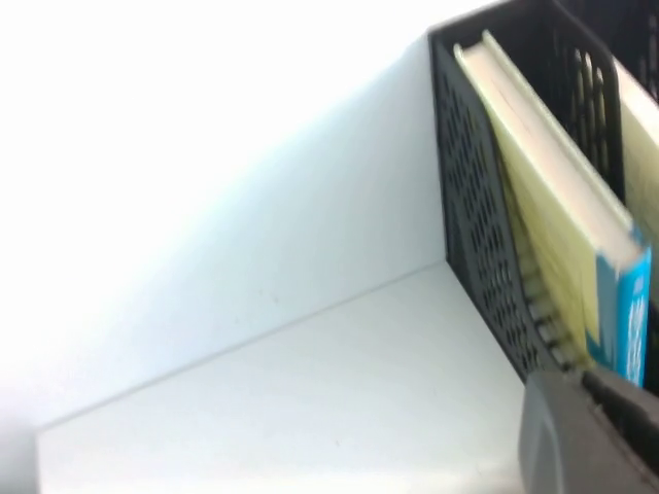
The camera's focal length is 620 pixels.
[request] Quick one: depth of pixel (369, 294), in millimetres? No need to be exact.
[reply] 672 mm
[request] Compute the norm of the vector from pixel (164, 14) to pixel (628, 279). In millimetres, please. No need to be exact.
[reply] 298 mm
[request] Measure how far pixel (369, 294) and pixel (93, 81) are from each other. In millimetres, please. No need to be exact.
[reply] 373 mm
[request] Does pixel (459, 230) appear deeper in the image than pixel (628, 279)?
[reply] yes
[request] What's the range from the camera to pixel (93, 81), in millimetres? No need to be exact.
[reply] 391 mm
